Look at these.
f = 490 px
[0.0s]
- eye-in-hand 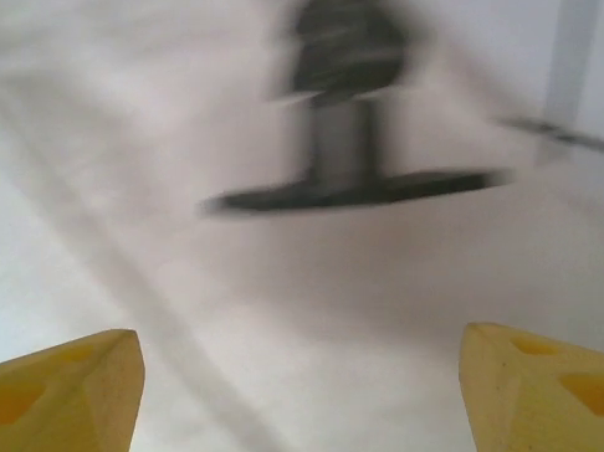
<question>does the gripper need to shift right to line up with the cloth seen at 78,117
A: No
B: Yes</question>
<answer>A</answer>
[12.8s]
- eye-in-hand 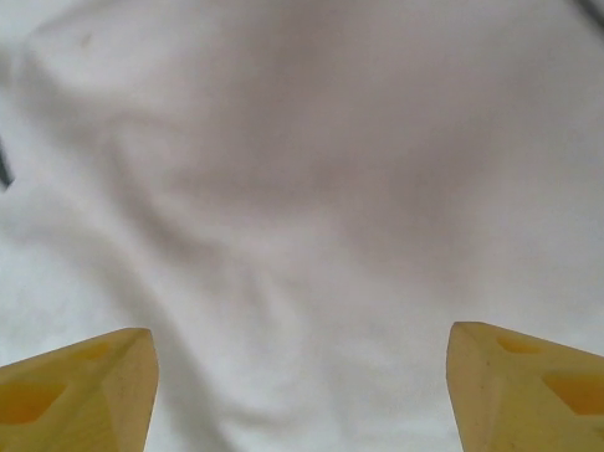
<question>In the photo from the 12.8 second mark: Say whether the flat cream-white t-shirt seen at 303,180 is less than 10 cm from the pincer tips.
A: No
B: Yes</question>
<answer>B</answer>
